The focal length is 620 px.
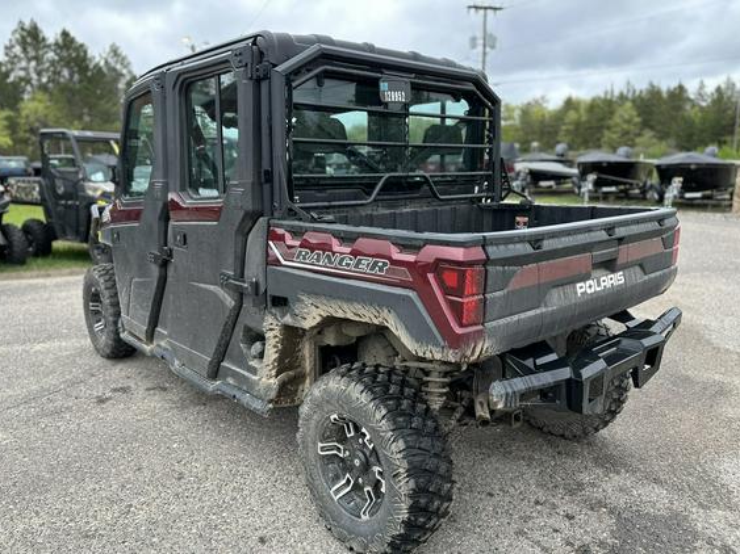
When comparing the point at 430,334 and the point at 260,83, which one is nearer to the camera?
the point at 430,334

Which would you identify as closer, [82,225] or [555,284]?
[555,284]

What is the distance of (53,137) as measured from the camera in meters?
9.84

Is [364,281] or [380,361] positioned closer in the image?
[364,281]

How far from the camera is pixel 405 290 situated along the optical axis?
247cm

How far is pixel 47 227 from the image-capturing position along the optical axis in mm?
10738

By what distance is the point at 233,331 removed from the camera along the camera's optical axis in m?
3.52

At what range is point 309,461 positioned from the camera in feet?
9.80

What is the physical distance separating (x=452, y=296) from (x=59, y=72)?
63042mm

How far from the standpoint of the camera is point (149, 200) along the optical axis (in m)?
4.09

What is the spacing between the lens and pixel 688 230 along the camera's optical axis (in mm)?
13788

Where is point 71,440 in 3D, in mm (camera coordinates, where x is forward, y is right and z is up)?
(3883, -1864, -1022)

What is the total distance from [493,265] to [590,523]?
1497 millimetres

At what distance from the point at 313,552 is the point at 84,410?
2364 millimetres

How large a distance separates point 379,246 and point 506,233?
52cm

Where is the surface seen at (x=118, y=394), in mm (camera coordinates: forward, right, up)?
(4641, -1874, -878)

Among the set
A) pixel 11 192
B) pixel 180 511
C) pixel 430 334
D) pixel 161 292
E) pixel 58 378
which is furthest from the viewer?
pixel 11 192

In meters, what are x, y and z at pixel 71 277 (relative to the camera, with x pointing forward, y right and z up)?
(9.45, -4.54, -0.01)

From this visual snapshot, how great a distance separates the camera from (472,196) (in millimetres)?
4236

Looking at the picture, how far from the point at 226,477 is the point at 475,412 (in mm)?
1420

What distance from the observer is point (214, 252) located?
11.5 ft

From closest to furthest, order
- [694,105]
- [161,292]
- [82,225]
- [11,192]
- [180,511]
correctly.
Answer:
1. [180,511]
2. [161,292]
3. [82,225]
4. [11,192]
5. [694,105]

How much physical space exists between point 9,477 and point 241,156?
7.24 ft
